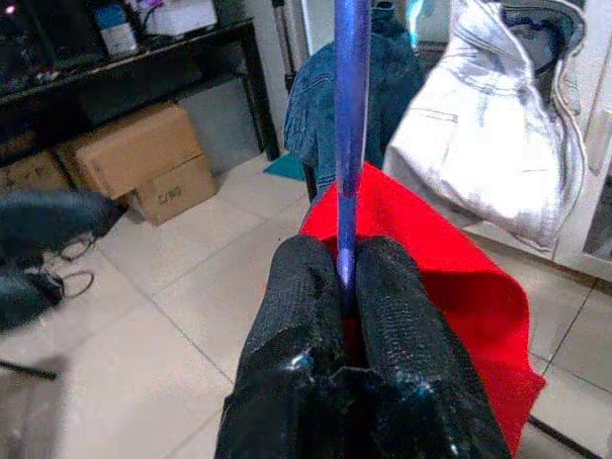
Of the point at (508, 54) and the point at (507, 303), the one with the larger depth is the point at (508, 54).
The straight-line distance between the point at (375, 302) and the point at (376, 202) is 6.9 cm.
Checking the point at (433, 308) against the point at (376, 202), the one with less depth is the point at (433, 308).
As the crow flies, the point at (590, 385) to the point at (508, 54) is 87.9 cm.
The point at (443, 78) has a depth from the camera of 46.1 cm.
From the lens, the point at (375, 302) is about 7.0 cm away.
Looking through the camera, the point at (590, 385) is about 94.2 cm away.
